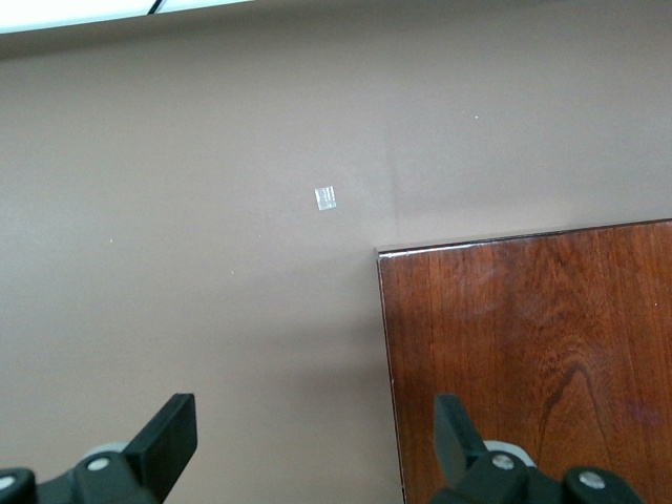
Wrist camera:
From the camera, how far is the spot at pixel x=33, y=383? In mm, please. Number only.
591

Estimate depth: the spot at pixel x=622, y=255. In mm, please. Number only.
335

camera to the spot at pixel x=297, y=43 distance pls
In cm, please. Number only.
55.0

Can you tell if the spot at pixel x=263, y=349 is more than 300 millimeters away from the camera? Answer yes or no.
Yes

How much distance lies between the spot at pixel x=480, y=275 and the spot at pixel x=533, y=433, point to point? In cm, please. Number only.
14.3

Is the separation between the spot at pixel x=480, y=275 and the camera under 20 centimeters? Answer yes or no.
No

